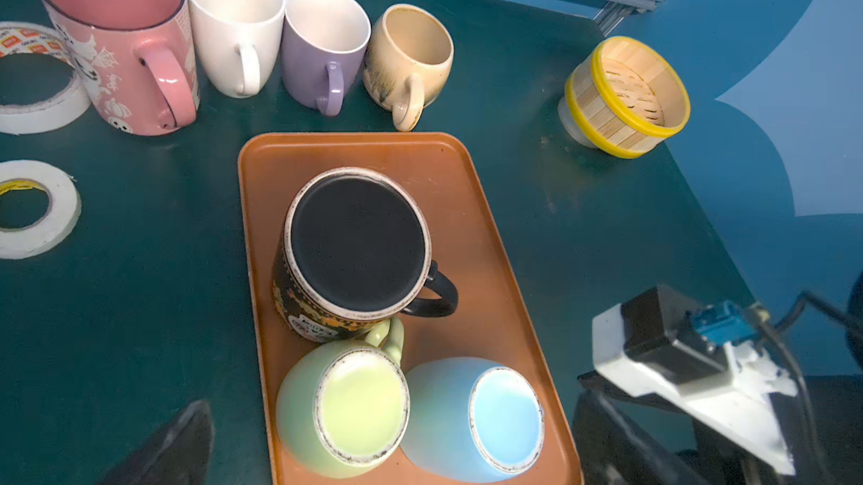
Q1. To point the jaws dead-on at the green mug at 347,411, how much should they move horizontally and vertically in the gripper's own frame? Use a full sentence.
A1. The in-plane displacement from the gripper axis to the green mug at 347,411 amounts to 2.5 centimetres to the left and 10.1 centimetres down.

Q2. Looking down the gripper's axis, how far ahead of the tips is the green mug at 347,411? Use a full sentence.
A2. The along-axis distance from the fingertips to the green mug at 347,411 works out to 6.6 centimetres.

